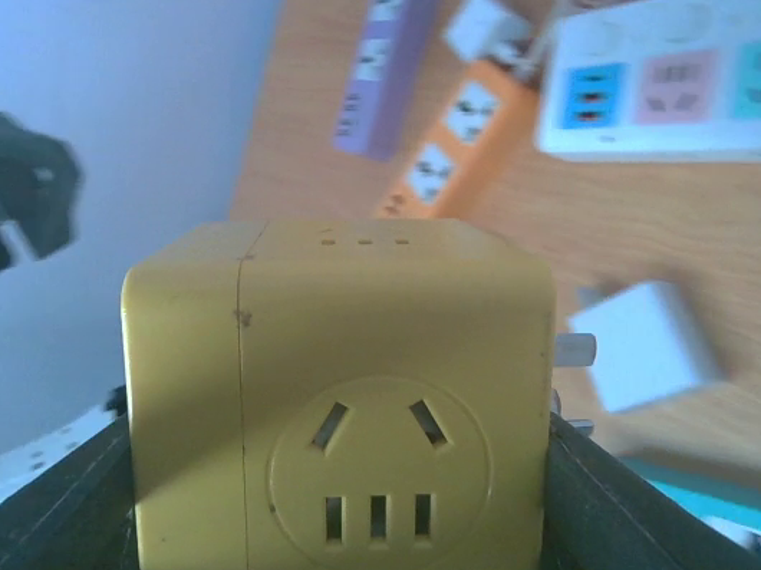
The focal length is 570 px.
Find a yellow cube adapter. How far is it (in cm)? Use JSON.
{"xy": [339, 388], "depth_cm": 7.6}
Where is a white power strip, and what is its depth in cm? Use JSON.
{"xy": [687, 75], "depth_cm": 25.8}
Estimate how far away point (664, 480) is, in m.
0.24
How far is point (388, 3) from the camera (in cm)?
45.6
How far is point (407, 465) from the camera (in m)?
0.08
